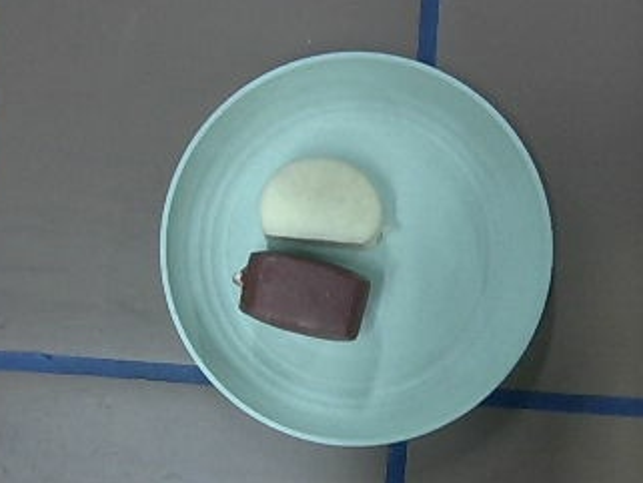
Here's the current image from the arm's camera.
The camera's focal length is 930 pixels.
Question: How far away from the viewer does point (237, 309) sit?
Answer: It's about 0.496 m away.

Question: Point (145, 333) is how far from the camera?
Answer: Somewhere near 0.502 m.

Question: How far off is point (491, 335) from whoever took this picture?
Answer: 0.484 m or so.

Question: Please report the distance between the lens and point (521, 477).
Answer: Maybe 0.488 m.

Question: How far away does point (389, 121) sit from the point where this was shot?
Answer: I'd estimate 0.504 m.

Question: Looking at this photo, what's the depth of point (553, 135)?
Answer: I'd estimate 0.505 m.

